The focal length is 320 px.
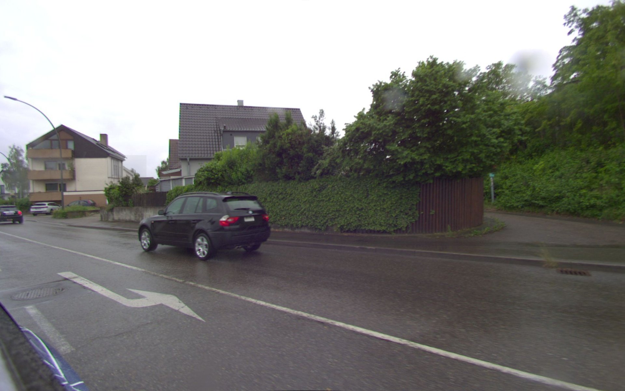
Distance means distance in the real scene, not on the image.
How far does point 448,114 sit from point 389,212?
3.35 meters

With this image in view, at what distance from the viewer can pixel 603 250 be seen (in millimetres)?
11528

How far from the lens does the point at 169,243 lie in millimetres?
8986

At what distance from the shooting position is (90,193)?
126ft

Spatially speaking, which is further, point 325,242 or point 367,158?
point 325,242

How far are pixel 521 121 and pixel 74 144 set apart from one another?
1992 inches

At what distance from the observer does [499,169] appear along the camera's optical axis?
33.2 ft

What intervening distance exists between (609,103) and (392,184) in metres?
10.6

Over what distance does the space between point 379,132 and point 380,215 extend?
2.63 metres

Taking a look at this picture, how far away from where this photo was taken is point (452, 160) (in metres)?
9.67

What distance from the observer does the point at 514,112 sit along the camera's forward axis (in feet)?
33.7

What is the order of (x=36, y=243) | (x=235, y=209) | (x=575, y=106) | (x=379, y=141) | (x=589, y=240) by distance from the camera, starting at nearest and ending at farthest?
(x=235, y=209)
(x=589, y=240)
(x=379, y=141)
(x=36, y=243)
(x=575, y=106)

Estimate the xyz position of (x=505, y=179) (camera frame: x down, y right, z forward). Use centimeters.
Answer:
(-71, 990, 1624)

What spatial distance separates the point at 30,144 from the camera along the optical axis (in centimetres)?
4185

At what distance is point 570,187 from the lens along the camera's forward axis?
12.8m

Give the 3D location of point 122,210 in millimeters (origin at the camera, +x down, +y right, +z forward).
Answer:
(1034, -12015, 21055)

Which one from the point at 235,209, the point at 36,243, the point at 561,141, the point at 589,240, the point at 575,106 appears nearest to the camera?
the point at 235,209

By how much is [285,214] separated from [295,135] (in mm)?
4734

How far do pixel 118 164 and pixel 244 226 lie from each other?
49.7 m

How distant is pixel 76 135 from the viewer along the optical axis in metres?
43.2

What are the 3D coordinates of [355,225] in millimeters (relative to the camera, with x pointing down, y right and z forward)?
(1035, 1617, 10944)

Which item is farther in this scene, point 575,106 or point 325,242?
point 575,106

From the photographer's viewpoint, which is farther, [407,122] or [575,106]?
[575,106]
